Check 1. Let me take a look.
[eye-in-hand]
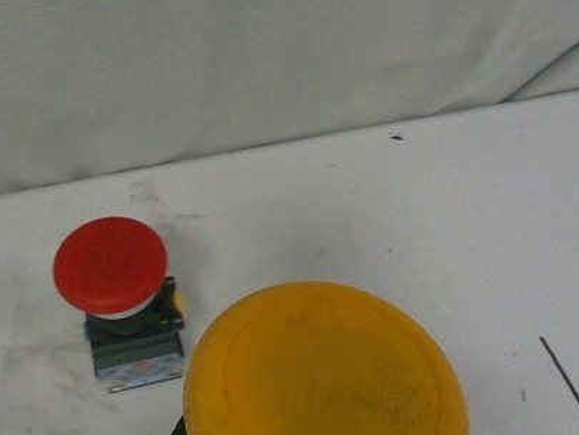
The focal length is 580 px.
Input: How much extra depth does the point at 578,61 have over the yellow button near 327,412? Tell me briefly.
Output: Around 10.7 inches deeper.
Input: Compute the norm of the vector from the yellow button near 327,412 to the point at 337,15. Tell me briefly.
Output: Close to 8.4 inches.
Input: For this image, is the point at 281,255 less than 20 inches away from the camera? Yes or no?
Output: yes
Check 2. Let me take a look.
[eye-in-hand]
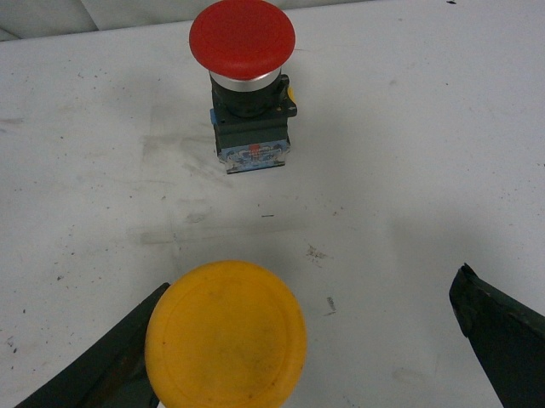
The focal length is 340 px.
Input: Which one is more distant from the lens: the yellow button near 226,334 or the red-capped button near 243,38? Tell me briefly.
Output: The farther one is the red-capped button.
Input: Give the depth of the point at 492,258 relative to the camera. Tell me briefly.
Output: 6.6 inches.
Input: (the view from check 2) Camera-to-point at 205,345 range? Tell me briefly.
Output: 2.9 inches.
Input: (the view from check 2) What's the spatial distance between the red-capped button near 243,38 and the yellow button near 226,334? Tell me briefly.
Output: Somewhere around 4.0 inches.
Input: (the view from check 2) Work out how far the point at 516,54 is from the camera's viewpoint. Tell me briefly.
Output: It's about 8.8 inches away.
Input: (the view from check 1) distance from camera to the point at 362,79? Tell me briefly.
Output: Approximately 11.6 inches.
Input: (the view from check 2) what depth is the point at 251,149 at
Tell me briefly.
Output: Somewhere near 6.5 inches.
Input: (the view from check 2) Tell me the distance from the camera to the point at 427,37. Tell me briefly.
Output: Maybe 9.0 inches.
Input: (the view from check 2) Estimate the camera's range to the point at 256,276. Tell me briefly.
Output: Roughly 3.2 inches from the viewpoint.
